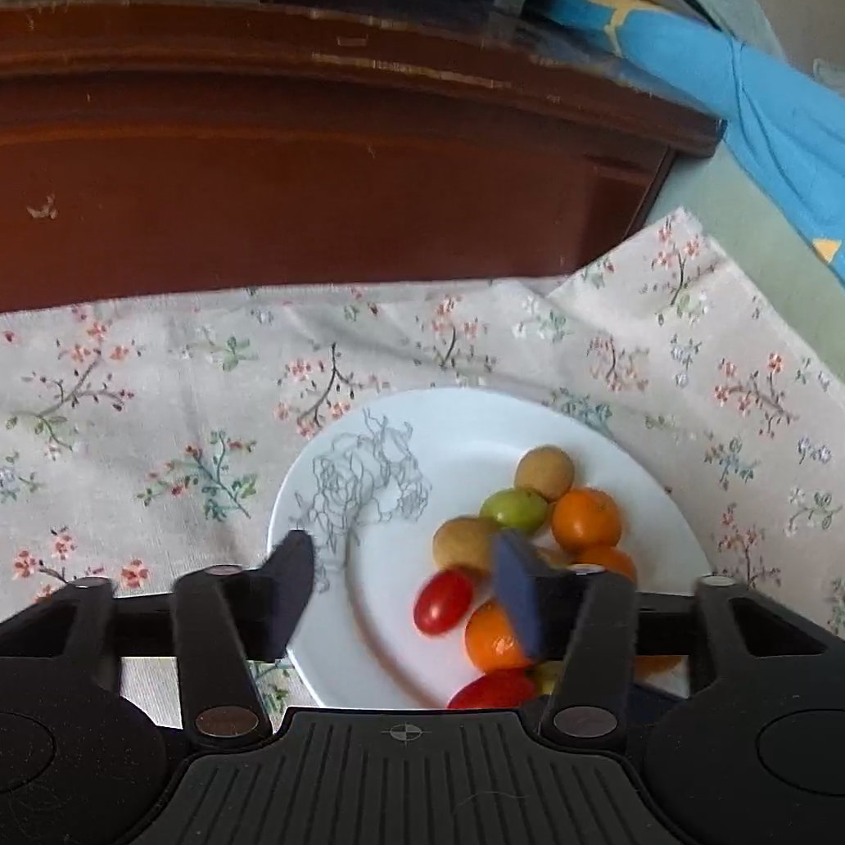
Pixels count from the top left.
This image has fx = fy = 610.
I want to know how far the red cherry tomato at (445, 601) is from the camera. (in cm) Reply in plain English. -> The depth of the red cherry tomato at (445, 601) is 21.6 cm.
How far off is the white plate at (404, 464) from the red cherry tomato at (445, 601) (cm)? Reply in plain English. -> A string stretched from the red cherry tomato at (445, 601) to the white plate at (404, 464) would measure 7.7 cm.
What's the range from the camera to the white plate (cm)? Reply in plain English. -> The estimated depth of the white plate from the camera is 27.7 cm.
